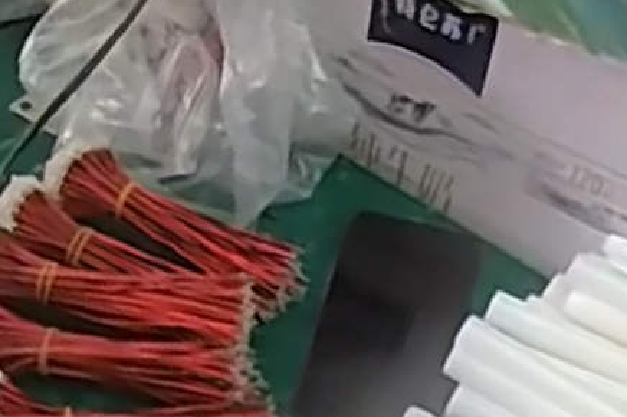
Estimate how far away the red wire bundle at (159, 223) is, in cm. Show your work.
Endpoints: (53, 157), (299, 295)
Real size ≈ 14.7 cm
Apparent size = √((299 - 53)² + (295 - 157)²) = 282 px
Focal length ≈ 1150 px
Depth = focal length × real size / apparent size = 1150 × 14.7 / 282 = 59.9 cm
